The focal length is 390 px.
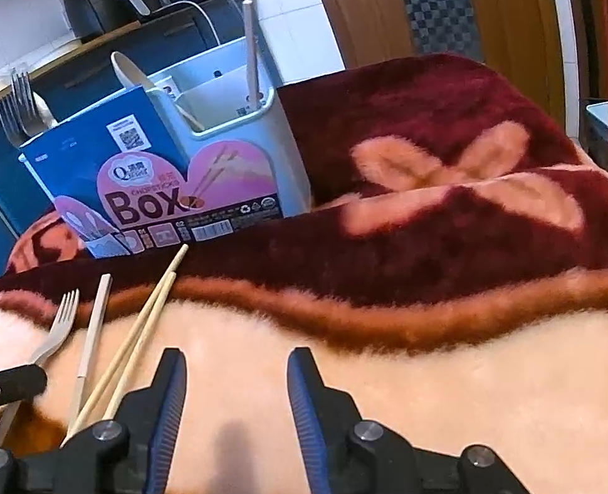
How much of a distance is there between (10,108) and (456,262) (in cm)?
32.1

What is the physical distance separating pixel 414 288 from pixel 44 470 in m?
0.154

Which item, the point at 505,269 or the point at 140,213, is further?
the point at 140,213

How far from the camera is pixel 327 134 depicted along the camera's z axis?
0.328 metres

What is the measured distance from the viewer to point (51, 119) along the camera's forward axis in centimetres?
25.6

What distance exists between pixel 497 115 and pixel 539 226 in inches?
5.63

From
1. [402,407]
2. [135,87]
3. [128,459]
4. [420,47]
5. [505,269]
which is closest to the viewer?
[128,459]

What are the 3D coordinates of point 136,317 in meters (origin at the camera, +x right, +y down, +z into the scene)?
(-0.096, 0.041, 0.204)

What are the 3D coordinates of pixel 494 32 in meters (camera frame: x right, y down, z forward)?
(0.704, -0.743, 1.083)

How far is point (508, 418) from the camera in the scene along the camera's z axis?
0.357 ft

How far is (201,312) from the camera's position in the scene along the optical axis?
193 mm

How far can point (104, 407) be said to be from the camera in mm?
156

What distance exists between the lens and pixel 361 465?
0.241ft

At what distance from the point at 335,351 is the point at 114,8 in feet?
4.267

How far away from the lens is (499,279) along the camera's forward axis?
0.511ft

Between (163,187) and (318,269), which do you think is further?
(163,187)

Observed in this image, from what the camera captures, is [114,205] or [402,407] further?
[114,205]

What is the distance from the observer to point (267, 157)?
221 millimetres

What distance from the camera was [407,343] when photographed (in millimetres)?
146

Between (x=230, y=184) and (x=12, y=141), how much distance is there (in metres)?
0.180

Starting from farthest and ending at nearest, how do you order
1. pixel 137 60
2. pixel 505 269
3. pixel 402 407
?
pixel 137 60
pixel 505 269
pixel 402 407

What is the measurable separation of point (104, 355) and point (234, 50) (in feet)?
0.683

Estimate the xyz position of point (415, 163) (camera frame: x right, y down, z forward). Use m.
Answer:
(0.083, -0.061, 0.269)
